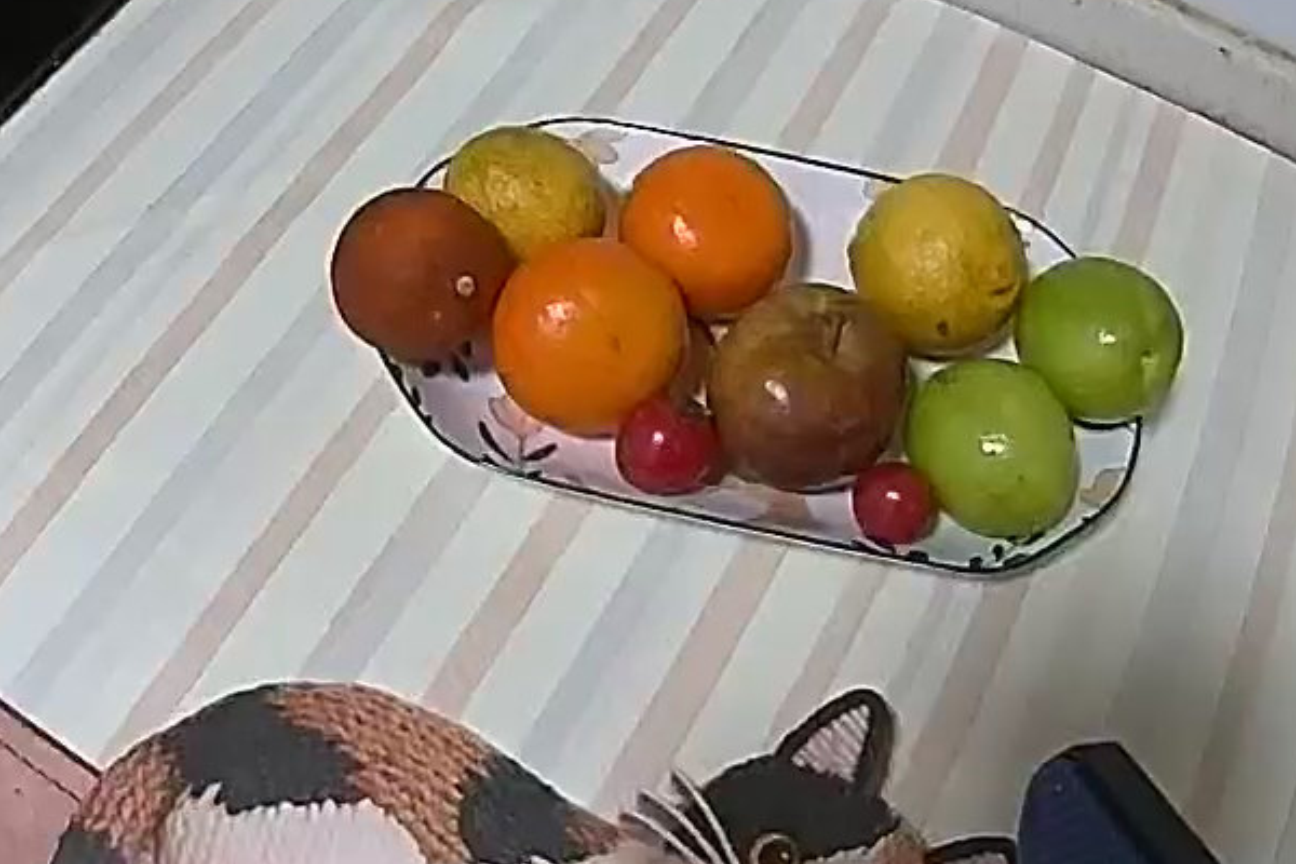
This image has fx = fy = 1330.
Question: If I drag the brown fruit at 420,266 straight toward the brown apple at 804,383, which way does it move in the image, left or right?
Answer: Right.

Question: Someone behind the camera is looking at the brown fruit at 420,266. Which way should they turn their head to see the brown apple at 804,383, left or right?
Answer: Right.

